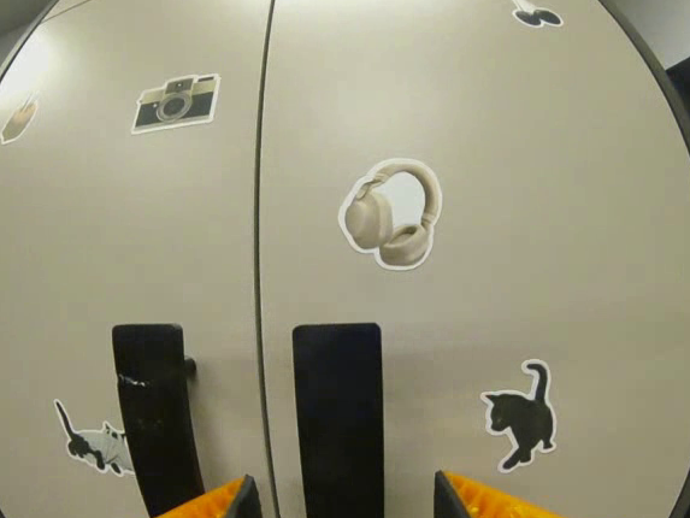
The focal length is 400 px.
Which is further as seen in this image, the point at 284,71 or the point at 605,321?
the point at 284,71

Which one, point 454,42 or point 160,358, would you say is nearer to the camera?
point 160,358

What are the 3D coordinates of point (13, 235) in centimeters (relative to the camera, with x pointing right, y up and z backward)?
(-20.4, 2.5, -17.4)

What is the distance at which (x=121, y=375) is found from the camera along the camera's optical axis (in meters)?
0.126

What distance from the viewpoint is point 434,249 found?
166 mm

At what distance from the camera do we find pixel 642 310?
15.4 centimetres

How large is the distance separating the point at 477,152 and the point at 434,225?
0.159 ft

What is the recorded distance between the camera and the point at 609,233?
162 mm

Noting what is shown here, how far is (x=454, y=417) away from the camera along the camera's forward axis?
0.153 meters

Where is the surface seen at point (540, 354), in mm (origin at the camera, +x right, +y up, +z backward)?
(90, -47, -155)

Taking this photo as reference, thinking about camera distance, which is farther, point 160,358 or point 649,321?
point 649,321

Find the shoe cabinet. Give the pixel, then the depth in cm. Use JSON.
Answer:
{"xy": [338, 257], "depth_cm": 16.7}

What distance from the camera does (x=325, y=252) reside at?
167 millimetres

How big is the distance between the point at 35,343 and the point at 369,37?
273mm

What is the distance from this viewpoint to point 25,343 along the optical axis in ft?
0.537

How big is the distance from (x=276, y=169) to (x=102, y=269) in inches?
4.12

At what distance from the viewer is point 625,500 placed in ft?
0.442

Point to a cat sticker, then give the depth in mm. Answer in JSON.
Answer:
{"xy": [92, 441], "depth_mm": 155}

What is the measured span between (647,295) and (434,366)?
124 millimetres
